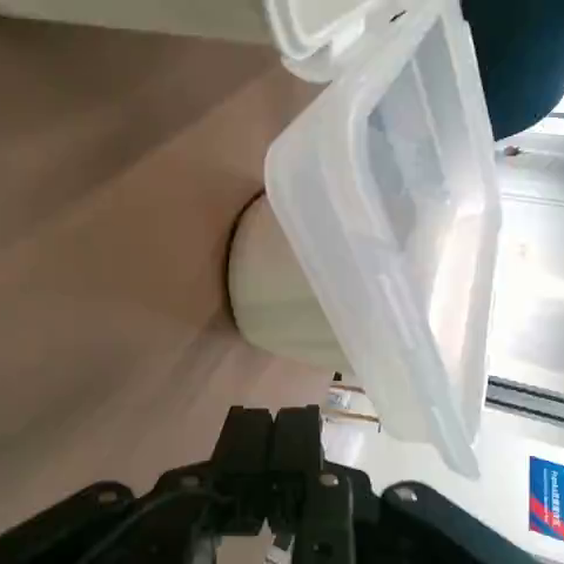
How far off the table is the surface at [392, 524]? Its height is 14.7 centimeters.
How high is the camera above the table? It's 14.8 centimeters up.
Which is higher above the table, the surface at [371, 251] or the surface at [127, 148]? The surface at [371, 251] is higher.
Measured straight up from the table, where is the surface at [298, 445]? It's 11.9 centimeters up.
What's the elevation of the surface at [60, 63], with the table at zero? It's 0.0 centimeters up.
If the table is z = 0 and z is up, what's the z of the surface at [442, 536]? Its height is 15.6 centimeters.
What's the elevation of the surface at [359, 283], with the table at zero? It's 12.5 centimeters up.
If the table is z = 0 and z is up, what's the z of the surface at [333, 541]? It's 13.8 centimeters up.
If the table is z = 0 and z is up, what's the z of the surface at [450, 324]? It's 15.3 centimeters up.
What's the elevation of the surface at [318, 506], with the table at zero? It's 13.2 centimeters up.
